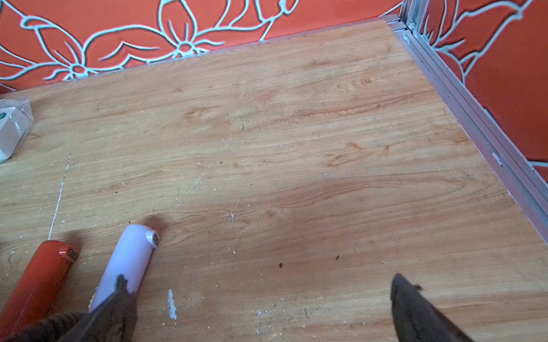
Query: In this picture, how far from the camera is the surface at (538, 246)?
Result: 28.0 cm.
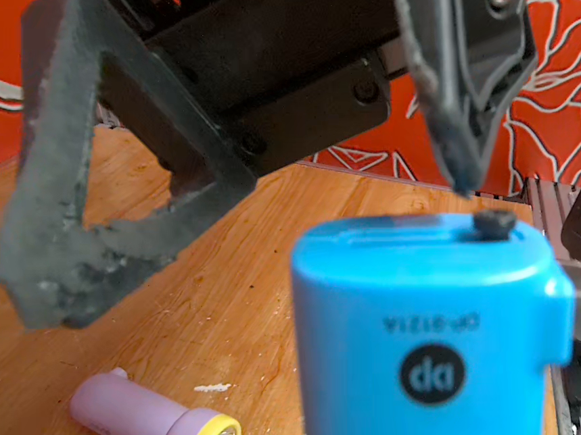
Query: In this picture, how far from the camera is the surface at (574, 423)?
Result: 34.2 cm.
